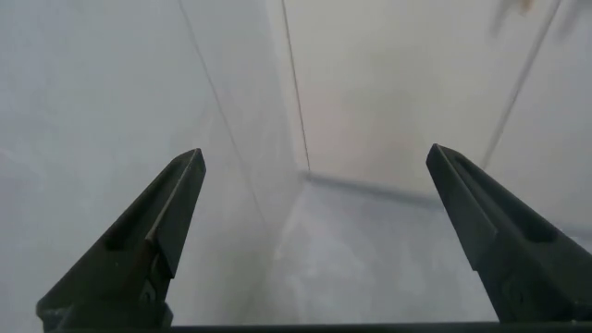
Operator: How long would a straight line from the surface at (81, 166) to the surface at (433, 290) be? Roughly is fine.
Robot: roughly 718 mm
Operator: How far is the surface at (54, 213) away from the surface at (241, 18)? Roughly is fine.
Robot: That's roughly 373 mm.
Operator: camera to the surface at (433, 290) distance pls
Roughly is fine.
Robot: About 685 mm from the camera.
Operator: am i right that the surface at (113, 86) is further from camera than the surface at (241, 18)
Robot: nope
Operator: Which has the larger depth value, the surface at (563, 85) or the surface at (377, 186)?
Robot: The surface at (377, 186), I'd say.
